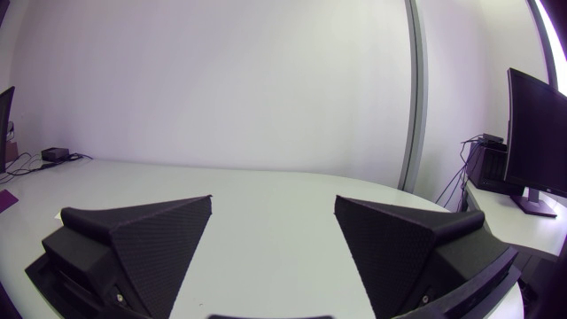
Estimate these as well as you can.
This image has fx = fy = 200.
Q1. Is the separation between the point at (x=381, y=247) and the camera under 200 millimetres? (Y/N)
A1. Y.

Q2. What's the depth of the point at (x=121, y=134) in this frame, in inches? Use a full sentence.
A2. The depth of the point at (x=121, y=134) is 28.8 inches.

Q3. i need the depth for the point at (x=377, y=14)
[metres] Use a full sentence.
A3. The point at (x=377, y=14) sits 0.693 metres from the camera.

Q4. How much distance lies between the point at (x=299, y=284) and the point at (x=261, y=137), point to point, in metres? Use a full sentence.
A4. The distance from the point at (x=299, y=284) to the point at (x=261, y=137) is 0.593 metres.

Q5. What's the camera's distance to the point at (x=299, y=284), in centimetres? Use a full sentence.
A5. The camera is separated from the point at (x=299, y=284) by 24.9 centimetres.

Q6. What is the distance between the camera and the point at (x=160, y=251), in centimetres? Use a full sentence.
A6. The point at (x=160, y=251) has a depth from the camera of 6.1 centimetres.

